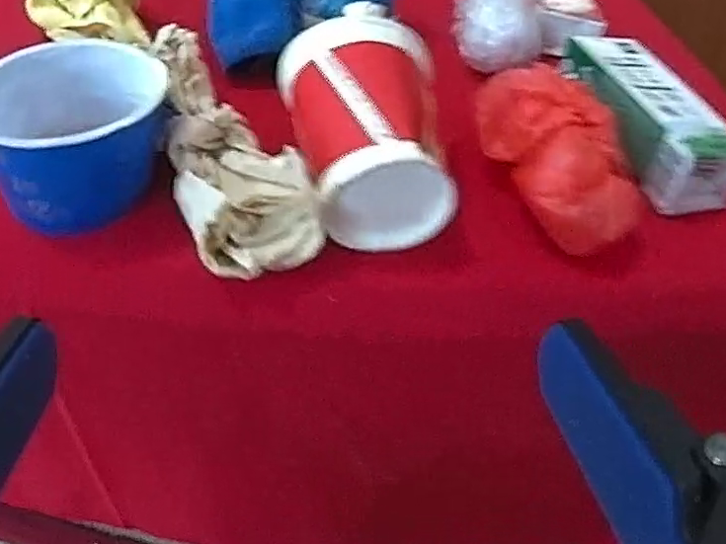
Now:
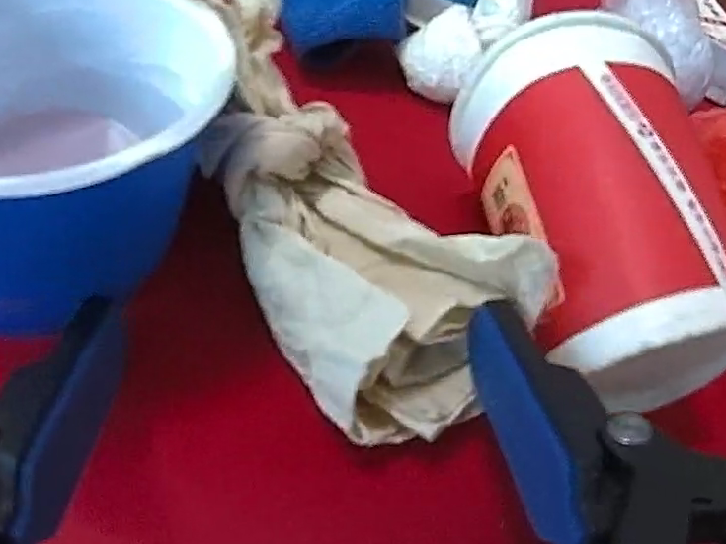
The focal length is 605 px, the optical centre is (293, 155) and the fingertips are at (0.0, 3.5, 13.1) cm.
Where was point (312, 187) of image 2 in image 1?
[222, 150]
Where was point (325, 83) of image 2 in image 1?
[246, 85]
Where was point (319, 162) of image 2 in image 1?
[224, 137]
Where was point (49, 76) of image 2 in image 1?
[79, 102]
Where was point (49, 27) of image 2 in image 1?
[75, 76]
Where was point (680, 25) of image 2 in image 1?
[501, 7]
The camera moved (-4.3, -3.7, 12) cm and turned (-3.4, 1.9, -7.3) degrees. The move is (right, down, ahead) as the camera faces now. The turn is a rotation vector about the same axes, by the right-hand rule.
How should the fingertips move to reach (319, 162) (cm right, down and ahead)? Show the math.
Same point in image 1: (224, 137)
Lens distortion: small
Corrected for the turn = (224, 137) rotated by (3.4, -1.9, 7.3) degrees = (208, 91)
Parallax in x = 208 - 319 = -111 px
Pixels from centre = 208 - 293 = -85 px
Depth = (focal length × move right - pixels from centre × move ahead) / parallax = (605 × (-4.3) - (-85) × 12) / (-111) = (-2601.5 - (-1020)) / (-111) = -1581.5 / (-111) = 14.2 cm
Right of the camera = (x - centre x) × depth / focal length = (319 - 293) × 14.2 / 605 = 0.6 cm
Down from the camera = (y - centre y) × depth / focal length = (162 - 155) × 14.2 / 605 = 0.2 cm
Offset = (right, down, depth) - fingertips = (0.6, 0.2, 14.2) - (0.0, 3.5, 13.1) = (0.6, -3.3, 1.1) cm
Would the fingertips close on that exact spot? no
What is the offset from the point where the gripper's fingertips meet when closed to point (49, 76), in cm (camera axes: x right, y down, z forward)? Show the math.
Same point in image 1: (79, 102)
Lens distortion: too large to triangulate
Estimated depth ≈ 14.2 cm
Right of the camera ≈ -6.1 cm
Down from the camera ≈ -2.0 cm
Offset = (right, down, depth) - fingertips = (-6.1, -2.0, 14.2) - (0.0, 3.5, 13.1) = (-6.1, -5.5, 1.1) cm
Would the fingertips close on that exact spot? no
